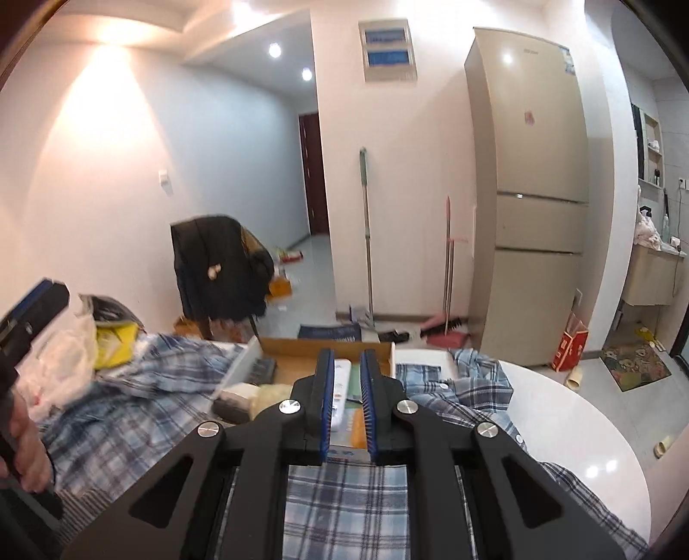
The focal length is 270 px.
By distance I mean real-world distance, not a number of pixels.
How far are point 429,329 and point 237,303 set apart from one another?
3.825 feet

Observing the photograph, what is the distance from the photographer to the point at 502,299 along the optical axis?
3.635ft

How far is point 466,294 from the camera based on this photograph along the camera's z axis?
1.612 meters

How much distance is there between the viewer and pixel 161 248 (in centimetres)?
167.4

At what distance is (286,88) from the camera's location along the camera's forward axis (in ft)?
9.737

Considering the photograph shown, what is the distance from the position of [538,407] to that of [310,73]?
3.696 metres

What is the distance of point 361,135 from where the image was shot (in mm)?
1401

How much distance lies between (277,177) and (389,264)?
97.06 inches

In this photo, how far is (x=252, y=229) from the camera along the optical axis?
113.55 inches

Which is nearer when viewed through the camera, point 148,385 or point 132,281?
point 148,385

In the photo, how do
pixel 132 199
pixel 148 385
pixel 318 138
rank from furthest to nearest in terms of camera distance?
pixel 318 138, pixel 132 199, pixel 148 385

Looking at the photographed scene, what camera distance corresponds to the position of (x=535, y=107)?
69.3 cm

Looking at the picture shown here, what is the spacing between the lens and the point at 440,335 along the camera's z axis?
1533mm

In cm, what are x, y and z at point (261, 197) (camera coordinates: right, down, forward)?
(-100.0, -111.0, 301.3)

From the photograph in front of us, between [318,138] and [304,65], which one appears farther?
[318,138]

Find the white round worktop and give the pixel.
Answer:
(573,435)

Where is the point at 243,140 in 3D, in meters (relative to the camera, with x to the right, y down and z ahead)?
(-1.138, -1.675, 2.523)

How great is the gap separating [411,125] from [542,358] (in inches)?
61.15
